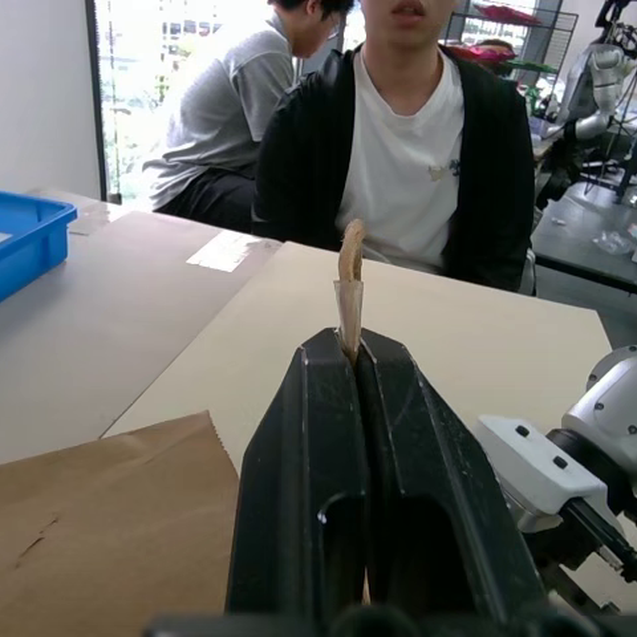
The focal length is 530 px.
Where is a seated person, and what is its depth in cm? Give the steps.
Pixel: (410, 159)
Edge pixels: (282, 101), (530, 156)
Apparent span = √((530 − 282)² + (156 − 101)²) = 254 px
Physical span ≈ 43.5 cm
Distance from the camera = focal length × physical span / apparent span = 530 × 43.5 / 254 = 90.8 cm
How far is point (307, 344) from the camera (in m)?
0.084
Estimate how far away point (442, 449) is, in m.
0.065
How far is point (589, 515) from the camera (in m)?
0.208
